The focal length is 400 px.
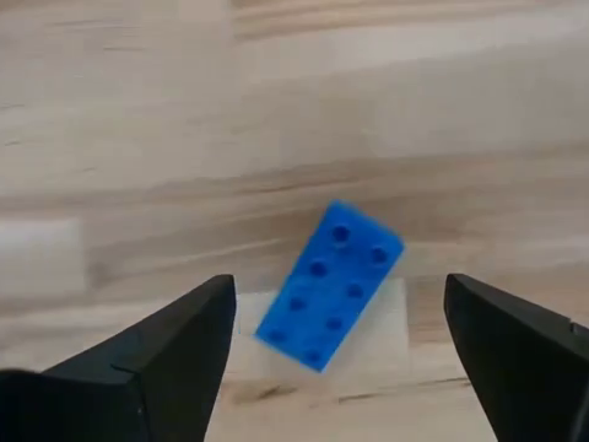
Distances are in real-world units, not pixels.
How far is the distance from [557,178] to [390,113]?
0.244 ft

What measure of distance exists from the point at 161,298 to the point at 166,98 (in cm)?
9.3

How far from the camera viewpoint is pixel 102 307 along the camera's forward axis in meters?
0.200

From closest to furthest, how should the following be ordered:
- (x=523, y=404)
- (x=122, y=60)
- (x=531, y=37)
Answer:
(x=523, y=404) < (x=531, y=37) < (x=122, y=60)

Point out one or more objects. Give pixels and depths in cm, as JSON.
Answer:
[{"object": "long blue brick", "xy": [329, 285], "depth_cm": 16.2}]

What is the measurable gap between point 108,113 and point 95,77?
0.051 feet

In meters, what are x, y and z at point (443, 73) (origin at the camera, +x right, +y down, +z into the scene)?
(0.060, -0.059, 0.157)

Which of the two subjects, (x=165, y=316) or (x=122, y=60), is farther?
(x=122, y=60)

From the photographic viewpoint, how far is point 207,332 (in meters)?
0.085

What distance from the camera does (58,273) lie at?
0.651 feet

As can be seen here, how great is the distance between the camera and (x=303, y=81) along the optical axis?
0.164 meters

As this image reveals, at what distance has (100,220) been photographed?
0.190 m

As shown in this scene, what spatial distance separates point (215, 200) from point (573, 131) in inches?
6.00

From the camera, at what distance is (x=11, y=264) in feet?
0.658

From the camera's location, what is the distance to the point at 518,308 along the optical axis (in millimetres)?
80

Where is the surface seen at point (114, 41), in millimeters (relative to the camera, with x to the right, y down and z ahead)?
(-76, -76, 170)

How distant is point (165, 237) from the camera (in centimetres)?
18.7

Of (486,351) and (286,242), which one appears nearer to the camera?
(486,351)
